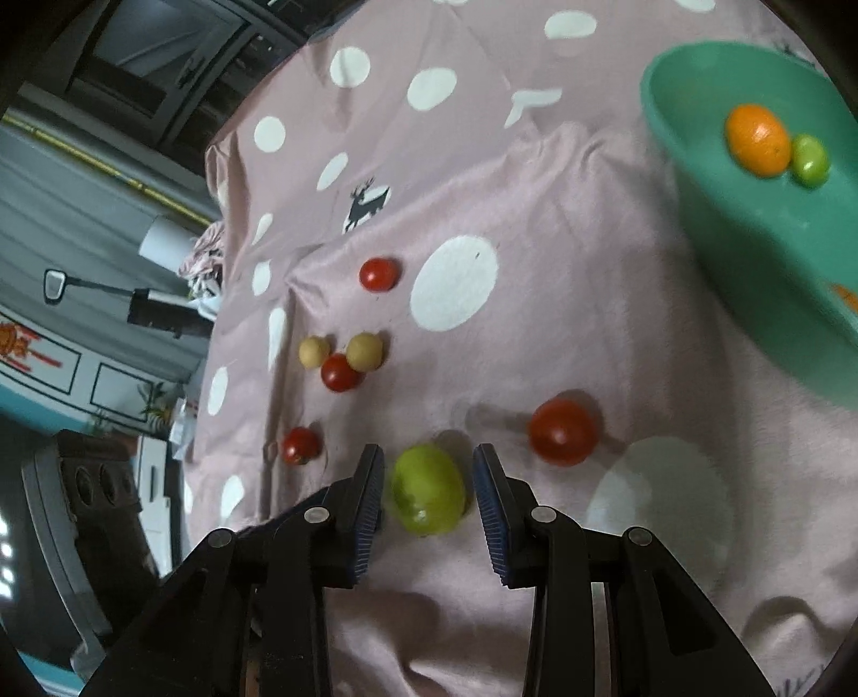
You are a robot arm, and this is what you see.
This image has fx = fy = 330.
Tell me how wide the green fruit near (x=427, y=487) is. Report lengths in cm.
3.3
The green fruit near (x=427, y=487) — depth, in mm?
136
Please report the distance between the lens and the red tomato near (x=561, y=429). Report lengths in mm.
119
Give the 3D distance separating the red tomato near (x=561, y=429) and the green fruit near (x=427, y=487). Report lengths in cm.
6.1
